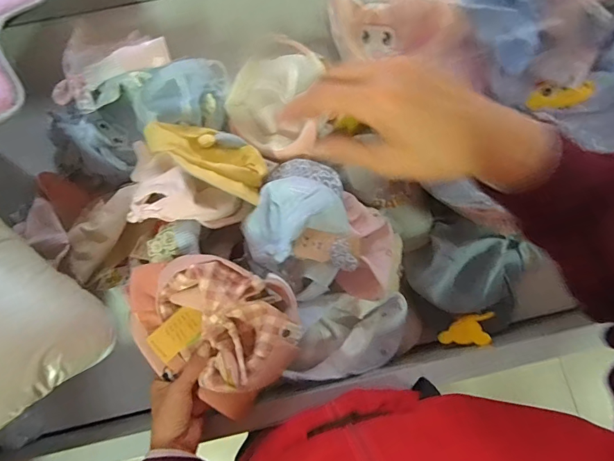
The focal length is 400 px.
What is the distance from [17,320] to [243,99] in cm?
42.9

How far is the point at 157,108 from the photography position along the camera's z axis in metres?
0.610

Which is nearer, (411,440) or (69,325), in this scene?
(411,440)

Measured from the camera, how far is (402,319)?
0.568 meters

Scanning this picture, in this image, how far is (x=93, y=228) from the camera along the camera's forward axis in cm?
58.8

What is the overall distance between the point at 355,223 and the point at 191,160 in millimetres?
237

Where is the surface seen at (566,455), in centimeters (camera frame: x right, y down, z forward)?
(14.2, 12.4, 22.7)

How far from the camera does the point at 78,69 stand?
0.646 meters

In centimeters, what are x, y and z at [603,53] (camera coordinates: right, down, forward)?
(28.7, -17.1, 40.1)

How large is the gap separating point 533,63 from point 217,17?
1.995ft

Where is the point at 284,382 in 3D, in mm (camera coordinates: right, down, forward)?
(-29, 196, 516)

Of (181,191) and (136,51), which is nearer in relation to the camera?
(181,191)

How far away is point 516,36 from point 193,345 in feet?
1.528

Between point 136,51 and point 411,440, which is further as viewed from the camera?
point 136,51

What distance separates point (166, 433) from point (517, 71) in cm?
52.1

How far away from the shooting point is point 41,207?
610mm

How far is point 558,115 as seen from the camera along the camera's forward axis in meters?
0.420

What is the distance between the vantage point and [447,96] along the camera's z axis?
243 millimetres

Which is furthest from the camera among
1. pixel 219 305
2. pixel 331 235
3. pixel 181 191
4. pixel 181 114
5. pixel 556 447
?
pixel 181 114

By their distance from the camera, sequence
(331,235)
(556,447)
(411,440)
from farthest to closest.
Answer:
(331,235), (411,440), (556,447)

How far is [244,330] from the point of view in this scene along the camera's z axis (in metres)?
0.474

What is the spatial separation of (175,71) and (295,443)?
1.741 feet

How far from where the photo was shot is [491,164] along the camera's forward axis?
248mm
